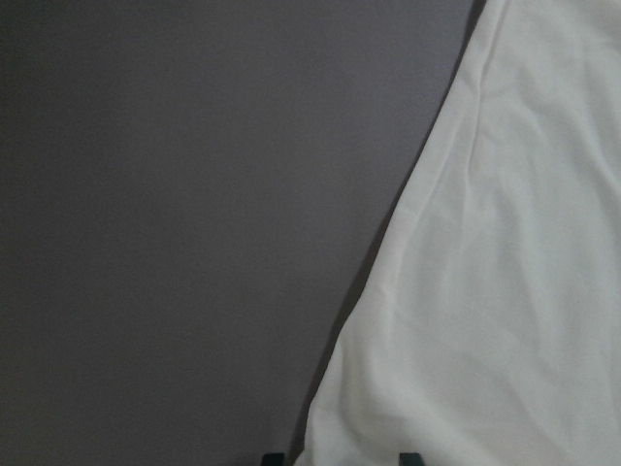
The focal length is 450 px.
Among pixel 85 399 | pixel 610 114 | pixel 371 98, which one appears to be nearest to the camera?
pixel 85 399

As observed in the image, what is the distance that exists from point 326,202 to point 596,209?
11.6 centimetres

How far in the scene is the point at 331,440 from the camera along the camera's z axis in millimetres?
160

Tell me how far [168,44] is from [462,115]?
0.113 meters

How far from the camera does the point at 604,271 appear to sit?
7.31 inches

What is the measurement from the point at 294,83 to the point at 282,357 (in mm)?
100

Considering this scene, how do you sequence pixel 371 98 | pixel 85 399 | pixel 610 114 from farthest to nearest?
pixel 610 114 > pixel 371 98 > pixel 85 399

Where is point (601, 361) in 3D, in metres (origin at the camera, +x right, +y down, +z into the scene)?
(0.118, 0.051, 0.182)

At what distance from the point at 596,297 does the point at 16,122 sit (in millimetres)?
225

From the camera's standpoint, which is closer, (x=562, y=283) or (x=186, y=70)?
(x=186, y=70)

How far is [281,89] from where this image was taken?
0.165m

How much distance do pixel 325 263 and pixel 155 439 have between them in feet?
0.273

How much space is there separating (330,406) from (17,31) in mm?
165

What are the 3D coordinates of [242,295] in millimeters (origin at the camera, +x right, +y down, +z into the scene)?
(-24, 21, 159)

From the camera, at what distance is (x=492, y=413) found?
0.563 ft

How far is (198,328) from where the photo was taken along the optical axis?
0.511 feet

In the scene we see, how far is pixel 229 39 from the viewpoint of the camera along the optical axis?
0.161 m

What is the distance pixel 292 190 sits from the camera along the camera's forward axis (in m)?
0.164

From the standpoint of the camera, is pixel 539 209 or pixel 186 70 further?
pixel 539 209

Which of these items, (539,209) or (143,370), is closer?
(143,370)

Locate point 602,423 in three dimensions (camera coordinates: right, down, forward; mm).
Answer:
(118, 76, 181)

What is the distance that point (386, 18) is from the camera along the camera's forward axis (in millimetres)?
174

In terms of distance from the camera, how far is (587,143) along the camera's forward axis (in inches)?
7.50
